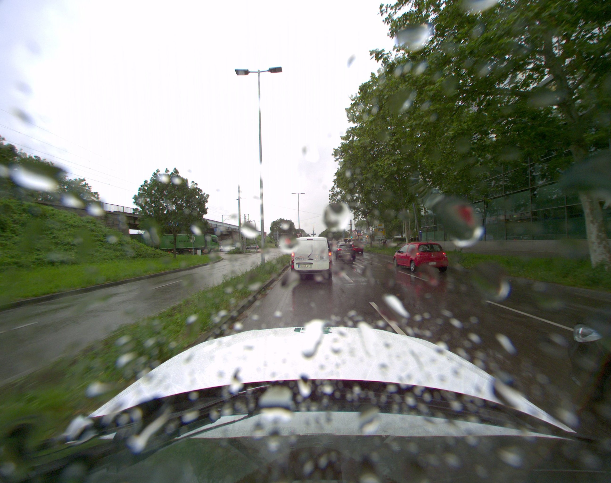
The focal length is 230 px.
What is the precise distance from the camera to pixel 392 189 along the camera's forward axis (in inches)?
1055

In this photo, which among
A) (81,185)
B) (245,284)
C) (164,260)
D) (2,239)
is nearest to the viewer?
(245,284)

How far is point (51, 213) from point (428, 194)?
3455cm

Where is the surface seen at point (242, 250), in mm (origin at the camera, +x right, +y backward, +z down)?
(-12481, -42543, 1943)

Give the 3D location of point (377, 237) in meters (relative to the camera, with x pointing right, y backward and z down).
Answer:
(9.88, -33.26, -0.40)

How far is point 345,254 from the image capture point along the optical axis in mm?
19152

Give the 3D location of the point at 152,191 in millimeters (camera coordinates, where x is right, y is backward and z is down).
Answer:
(-14422, -20977, -4361)

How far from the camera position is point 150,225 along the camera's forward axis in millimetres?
20226

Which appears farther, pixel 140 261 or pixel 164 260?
pixel 164 260

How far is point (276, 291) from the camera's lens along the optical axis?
8.93 meters

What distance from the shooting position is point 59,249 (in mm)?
16634

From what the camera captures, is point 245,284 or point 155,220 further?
point 155,220

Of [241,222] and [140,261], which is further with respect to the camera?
[241,222]

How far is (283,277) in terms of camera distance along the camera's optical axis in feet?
32.2

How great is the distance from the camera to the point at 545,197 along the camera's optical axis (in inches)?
923

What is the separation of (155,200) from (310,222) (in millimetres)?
19668

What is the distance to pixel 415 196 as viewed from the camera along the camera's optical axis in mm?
22437

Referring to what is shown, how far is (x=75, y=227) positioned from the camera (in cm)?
2110

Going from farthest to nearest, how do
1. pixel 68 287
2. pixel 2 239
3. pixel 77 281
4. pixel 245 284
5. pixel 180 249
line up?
pixel 180 249
pixel 2 239
pixel 77 281
pixel 68 287
pixel 245 284

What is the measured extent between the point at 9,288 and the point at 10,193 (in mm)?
4879

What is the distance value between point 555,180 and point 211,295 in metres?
17.3

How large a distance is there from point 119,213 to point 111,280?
2706 centimetres

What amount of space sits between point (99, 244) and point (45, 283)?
12383mm
